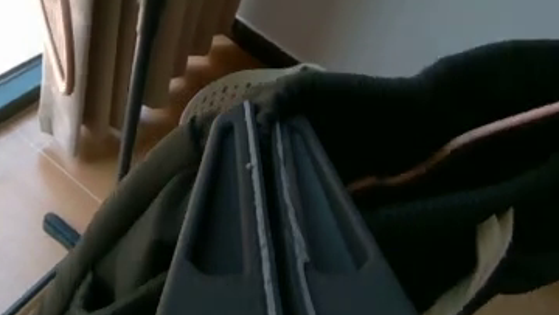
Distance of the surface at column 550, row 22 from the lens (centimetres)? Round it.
129 centimetres

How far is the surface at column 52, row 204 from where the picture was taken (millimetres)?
1227 millimetres

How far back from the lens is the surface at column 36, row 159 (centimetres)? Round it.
129 centimetres

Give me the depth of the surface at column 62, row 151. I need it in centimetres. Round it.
133 centimetres

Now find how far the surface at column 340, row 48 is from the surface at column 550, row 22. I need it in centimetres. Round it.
59 centimetres

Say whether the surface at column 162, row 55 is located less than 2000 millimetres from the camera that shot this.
Yes

